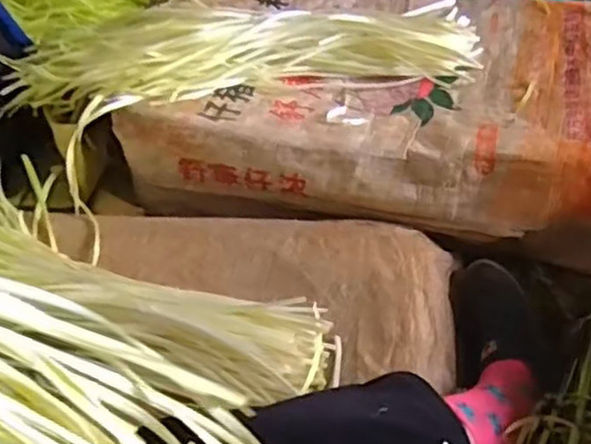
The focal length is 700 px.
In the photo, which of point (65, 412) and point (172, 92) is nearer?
point (65, 412)

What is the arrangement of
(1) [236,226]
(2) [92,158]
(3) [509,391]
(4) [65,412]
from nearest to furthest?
(4) [65,412] → (3) [509,391] → (1) [236,226] → (2) [92,158]

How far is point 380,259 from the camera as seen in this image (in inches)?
30.38

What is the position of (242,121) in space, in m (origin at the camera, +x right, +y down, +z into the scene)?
(-0.060, -0.120, 0.862)

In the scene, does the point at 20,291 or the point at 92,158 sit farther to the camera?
the point at 92,158

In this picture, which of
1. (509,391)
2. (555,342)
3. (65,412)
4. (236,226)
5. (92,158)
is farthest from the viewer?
(92,158)

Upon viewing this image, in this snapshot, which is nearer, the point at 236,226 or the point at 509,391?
the point at 509,391

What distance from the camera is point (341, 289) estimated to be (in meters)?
0.749

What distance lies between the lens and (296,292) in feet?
2.487

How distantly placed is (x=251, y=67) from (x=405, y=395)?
500mm

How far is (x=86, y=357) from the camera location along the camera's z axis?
344 millimetres

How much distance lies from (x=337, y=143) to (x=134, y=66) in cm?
26.5

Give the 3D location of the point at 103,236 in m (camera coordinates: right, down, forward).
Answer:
(-0.220, 0.017, 0.863)

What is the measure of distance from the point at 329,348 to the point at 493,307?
0.651 feet

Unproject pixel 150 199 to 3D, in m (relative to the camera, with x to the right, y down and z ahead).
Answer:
(-0.187, -0.029, 0.971)

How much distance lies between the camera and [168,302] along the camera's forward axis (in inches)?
28.82

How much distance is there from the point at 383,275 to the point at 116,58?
0.430m

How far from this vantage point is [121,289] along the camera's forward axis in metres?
0.738

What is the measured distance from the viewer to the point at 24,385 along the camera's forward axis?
1.045ft

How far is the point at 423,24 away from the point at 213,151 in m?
0.339

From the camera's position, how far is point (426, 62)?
92.0cm

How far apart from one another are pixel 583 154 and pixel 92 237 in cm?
57.5

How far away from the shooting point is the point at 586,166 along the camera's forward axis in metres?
0.736
